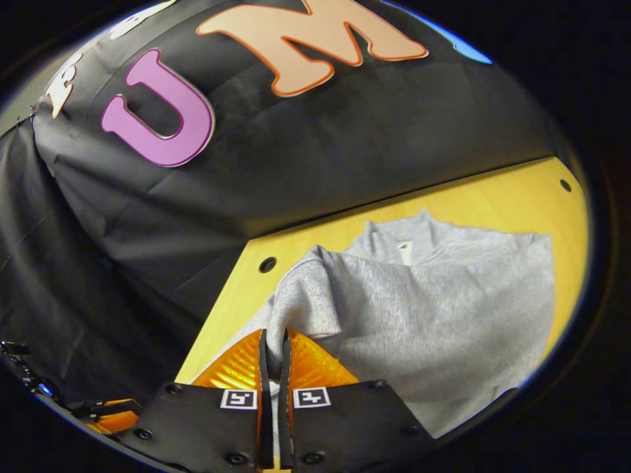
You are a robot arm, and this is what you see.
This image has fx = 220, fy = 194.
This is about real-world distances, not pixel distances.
the spot at pixel (x=228, y=125) to the spot at pixel (x=279, y=146) dist	12.0 cm
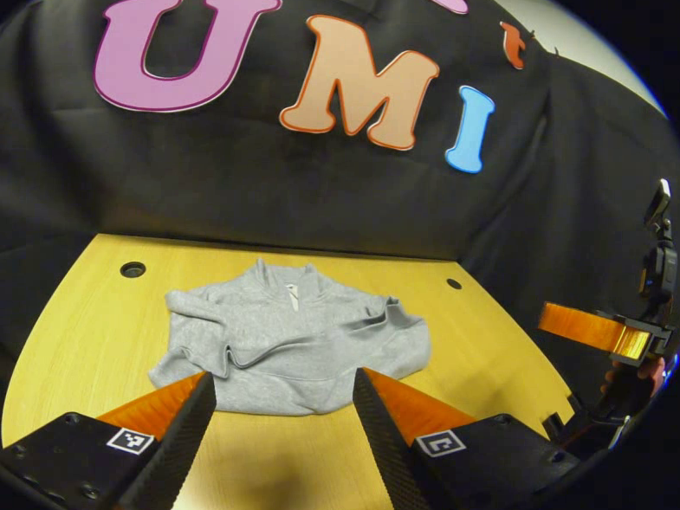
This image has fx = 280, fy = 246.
the spot at pixel (x=467, y=105) to the spot at pixel (x=234, y=452) dist	86.9 cm
